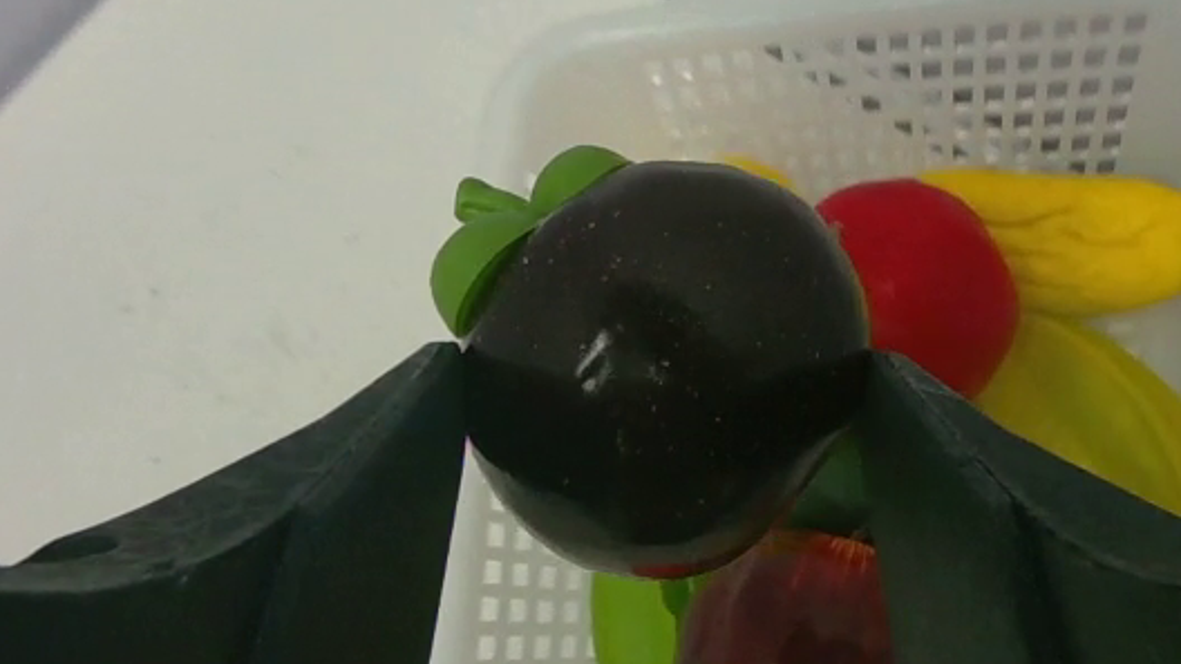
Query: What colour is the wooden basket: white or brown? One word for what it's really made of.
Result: Plastic
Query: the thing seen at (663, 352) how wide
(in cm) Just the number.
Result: 5.1
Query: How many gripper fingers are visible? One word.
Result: Two
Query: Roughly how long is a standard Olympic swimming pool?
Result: 50 metres
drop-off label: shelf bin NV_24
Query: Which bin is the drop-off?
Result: Shelf bin NV_24
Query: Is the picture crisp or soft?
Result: The picture is a little soft, with fine detail slightly blurred.
